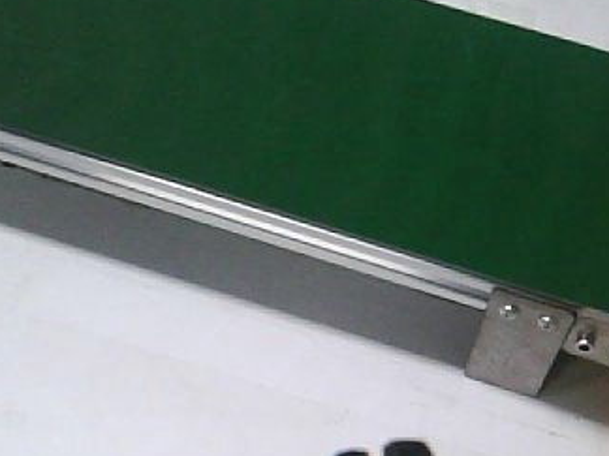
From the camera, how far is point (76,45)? 41.9 cm
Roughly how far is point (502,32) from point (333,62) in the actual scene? 8.4 cm
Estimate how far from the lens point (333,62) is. 42.0 cm
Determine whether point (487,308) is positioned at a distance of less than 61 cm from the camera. Yes
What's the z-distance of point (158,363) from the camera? 40.4 cm
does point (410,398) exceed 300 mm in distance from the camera Yes
